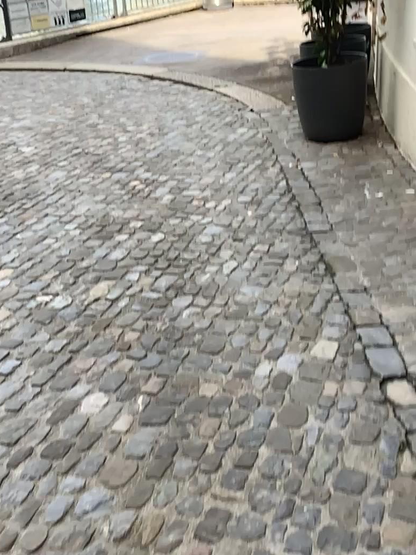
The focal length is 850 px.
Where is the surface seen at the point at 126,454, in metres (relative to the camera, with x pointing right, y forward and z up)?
(-0.24, 2.54, -0.52)

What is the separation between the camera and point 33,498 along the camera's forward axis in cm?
236

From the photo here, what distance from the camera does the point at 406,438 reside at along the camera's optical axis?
255cm

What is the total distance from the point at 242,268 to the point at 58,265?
85cm

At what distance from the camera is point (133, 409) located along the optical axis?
2.76m

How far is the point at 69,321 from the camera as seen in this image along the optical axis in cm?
337

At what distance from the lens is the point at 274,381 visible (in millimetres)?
2890

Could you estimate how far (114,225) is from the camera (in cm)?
437

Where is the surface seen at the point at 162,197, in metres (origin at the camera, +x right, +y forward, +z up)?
(-0.26, 4.77, 0.45)

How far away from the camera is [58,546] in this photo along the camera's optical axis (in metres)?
2.17

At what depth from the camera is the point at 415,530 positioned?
7.11 ft

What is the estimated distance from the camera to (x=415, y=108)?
4869 mm

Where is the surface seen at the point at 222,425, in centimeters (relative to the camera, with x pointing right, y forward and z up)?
(4, 266, -46)
